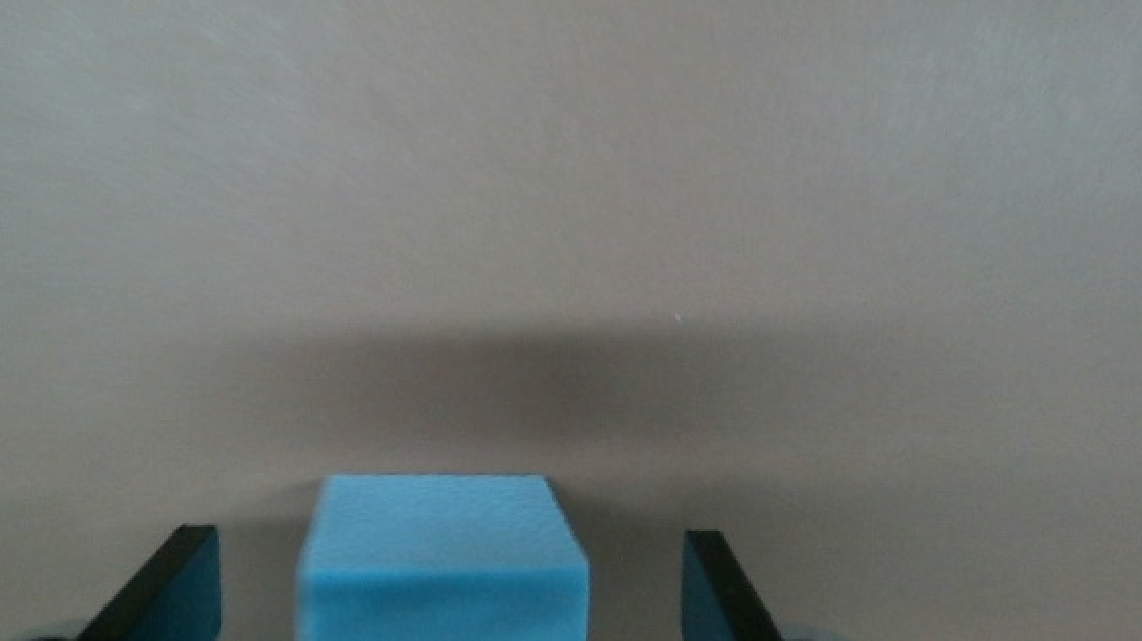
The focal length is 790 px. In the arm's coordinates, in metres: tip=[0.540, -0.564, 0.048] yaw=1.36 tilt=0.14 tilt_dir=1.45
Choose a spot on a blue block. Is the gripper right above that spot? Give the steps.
Blue block: at (443, 589)
Where the gripper would land: (453, 545)
Offset right in the picture ≈ -0.003 m
Offset up in the picture ≈ 0.001 m
Picture right, in the arm's axes = (cos(yaw), sin(yaw)) = (cos(1.36), sin(1.36)) = (0.209, 0.978)
Picture up, in the arm's axes = (-sin(yaw), cos(yaw)) = (-0.978, 0.209)
Move = offset right * picture right + offset up * picture up = -0.003 * (0.209, 0.978) + 0.001 * (-0.978, 0.209) = (-0.002, -0.003) m
New position = tip + move = (0.540, -0.564) + (-0.002, -0.003) = (0.538, -0.567) m
Distance to move = sqrt((-0.002)^2 + (-0.003)^2) = 0.004 m
Lined up (within 0.02 m)? 0.004 < 0.02, so yes
